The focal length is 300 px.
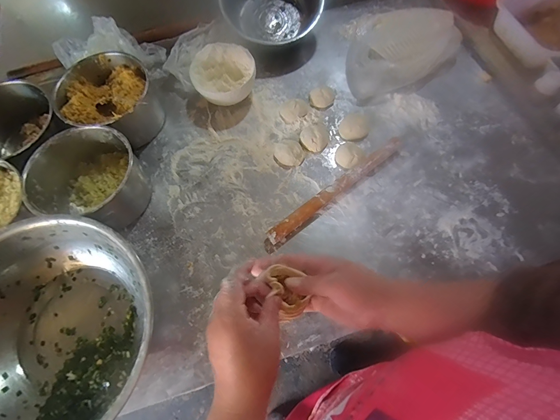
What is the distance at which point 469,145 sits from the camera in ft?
2.289

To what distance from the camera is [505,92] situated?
73.7cm

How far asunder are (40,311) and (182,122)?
517 millimetres

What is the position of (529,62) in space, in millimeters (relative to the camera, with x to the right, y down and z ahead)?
(669, -396, 791)

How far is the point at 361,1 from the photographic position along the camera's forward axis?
0.955 meters

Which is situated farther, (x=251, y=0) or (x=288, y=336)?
(x=251, y=0)

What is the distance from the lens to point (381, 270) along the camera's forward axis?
59.5 cm

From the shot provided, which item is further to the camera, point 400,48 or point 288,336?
point 400,48

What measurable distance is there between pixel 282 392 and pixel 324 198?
90.6cm

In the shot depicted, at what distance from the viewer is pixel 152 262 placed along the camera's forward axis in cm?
63.0

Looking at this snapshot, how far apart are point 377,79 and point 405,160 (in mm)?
233

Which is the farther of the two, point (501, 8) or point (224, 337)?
point (501, 8)

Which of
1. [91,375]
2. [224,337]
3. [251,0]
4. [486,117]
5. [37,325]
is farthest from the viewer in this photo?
[251,0]

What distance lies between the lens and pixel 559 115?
0.694 m

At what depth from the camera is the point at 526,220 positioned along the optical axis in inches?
24.70

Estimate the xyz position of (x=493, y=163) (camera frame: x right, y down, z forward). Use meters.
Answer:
(0.494, -0.109, 0.682)

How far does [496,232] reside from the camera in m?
0.617

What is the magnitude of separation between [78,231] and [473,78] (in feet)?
3.238

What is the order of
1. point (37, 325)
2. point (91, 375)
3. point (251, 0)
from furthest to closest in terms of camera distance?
point (251, 0)
point (37, 325)
point (91, 375)

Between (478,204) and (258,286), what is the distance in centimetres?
55.9

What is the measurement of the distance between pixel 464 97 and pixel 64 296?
1035 millimetres

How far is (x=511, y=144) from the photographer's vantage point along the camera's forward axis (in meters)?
0.694

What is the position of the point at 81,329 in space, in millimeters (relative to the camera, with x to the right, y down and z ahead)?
(-391, 235, 581)
